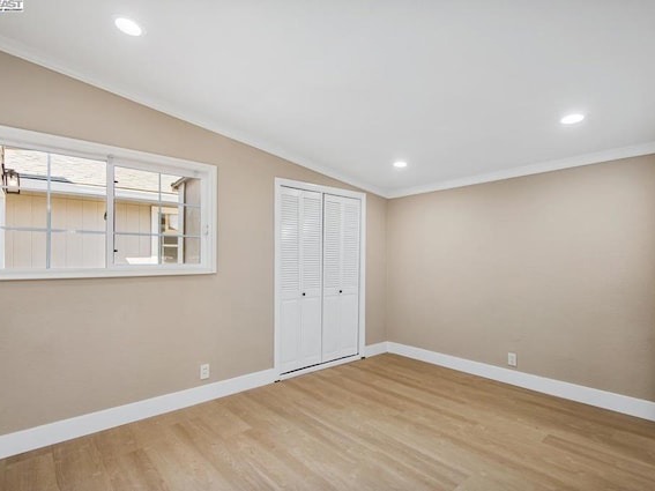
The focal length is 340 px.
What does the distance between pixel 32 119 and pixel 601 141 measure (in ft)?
14.8

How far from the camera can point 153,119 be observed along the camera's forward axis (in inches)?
118

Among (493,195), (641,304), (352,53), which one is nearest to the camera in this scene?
(352,53)

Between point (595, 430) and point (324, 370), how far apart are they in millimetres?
2594

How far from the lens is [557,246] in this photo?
11.4 feet

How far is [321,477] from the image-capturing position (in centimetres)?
215

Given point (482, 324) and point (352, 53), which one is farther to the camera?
point (482, 324)

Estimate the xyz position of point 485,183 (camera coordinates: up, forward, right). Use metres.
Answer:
(0.73, 4.03, 1.85)

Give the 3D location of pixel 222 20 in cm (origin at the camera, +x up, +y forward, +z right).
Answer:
(125, 189, -58)

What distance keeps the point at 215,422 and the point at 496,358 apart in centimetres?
302

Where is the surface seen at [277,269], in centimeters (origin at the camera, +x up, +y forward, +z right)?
(-27, 380, -55)

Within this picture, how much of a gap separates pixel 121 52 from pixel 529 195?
12.8ft

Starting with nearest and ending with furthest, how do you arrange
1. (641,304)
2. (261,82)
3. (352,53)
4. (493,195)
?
(352,53) < (261,82) < (641,304) < (493,195)

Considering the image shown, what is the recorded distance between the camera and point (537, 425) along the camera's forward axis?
111 inches

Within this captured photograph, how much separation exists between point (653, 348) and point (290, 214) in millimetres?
3569

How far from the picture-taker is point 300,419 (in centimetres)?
290

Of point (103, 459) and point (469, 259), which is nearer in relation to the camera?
point (103, 459)

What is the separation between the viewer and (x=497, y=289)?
12.8 feet

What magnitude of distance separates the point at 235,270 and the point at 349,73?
7.00 feet

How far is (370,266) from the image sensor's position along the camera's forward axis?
4.86 metres

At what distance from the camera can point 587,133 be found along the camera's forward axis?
285 cm

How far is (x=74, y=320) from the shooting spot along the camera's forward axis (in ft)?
8.49

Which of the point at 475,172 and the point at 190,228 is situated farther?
the point at 475,172
